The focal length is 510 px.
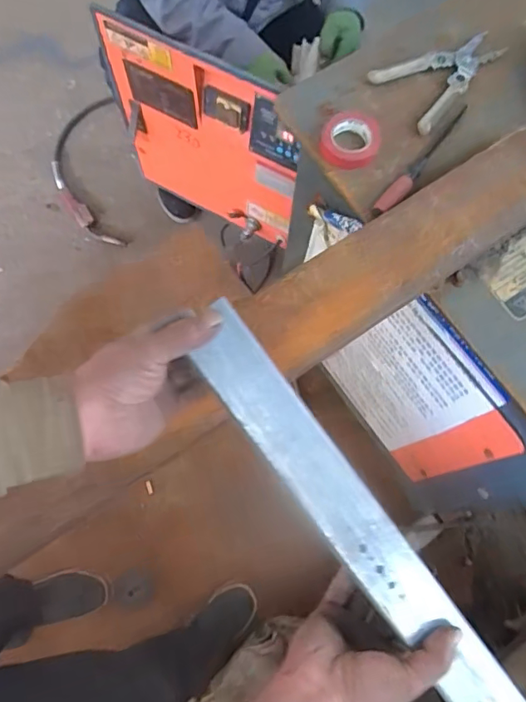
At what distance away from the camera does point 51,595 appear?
1.170 metres

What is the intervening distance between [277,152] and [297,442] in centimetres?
71.9

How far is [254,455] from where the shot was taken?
4.276 ft

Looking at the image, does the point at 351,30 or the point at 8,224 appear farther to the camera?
the point at 8,224

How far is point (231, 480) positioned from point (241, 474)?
0.098 feet

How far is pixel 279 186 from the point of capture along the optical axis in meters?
1.068

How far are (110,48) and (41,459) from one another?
2.905 ft

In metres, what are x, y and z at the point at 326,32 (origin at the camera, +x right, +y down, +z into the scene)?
(0.130, -0.655, 1.103)

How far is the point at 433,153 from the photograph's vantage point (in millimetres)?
687

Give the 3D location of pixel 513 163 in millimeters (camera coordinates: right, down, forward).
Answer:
(305, -227, 644)

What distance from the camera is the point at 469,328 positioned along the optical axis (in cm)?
62.9

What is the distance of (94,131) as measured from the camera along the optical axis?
1.718 metres

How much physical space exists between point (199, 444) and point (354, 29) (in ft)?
3.245

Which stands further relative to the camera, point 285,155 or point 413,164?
point 285,155

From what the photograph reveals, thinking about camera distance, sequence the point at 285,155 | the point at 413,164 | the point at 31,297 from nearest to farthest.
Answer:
the point at 413,164
the point at 285,155
the point at 31,297

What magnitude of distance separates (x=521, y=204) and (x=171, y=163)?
32.41 inches

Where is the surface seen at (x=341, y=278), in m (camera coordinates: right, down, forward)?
(0.088, -0.081, 0.584)

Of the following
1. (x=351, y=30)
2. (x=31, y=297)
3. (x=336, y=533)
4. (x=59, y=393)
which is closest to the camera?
(x=59, y=393)

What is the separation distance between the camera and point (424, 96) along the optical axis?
2.349 ft

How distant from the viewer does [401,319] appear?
2.561 ft

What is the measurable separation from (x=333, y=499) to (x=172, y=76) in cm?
84.7

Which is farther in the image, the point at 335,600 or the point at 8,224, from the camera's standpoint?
the point at 8,224

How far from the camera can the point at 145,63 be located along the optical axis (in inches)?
37.98
